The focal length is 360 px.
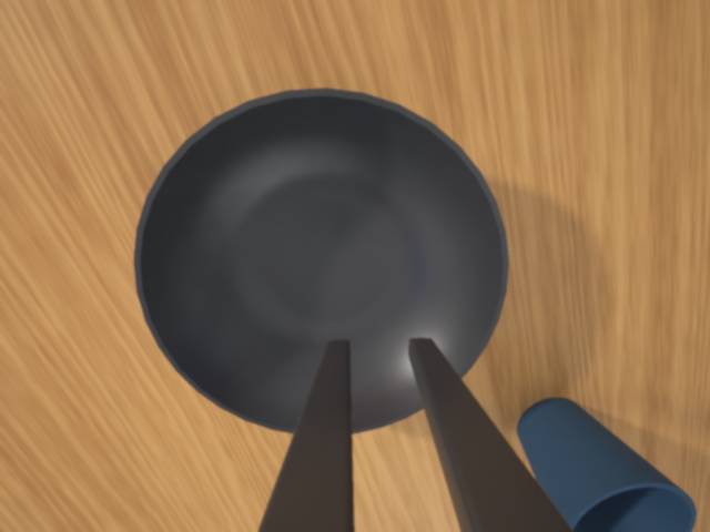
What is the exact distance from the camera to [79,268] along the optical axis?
0.708ft

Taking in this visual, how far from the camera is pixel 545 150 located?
0.20 meters

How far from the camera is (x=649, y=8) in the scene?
184mm

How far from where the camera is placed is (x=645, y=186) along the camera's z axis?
0.21 meters

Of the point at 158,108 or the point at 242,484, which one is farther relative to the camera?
the point at 242,484

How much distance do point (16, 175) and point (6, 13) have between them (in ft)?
0.26

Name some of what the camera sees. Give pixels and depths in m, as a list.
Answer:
- cup (598,472): 0.199 m
- bowl (318,254): 0.216 m

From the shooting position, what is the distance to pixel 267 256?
0.21 m

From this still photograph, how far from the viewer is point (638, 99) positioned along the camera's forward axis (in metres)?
0.20

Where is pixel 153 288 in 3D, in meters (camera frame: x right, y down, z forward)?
(-0.101, 0.011, 0.179)

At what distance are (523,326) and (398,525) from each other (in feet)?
0.68

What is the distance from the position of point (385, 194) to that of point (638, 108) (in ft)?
0.49

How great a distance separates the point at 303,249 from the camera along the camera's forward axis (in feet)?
0.70

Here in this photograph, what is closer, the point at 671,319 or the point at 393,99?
the point at 393,99

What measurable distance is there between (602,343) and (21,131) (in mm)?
380

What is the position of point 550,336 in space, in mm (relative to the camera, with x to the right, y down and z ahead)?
(136, 49, 248)

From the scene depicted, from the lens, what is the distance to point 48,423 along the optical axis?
0.827ft
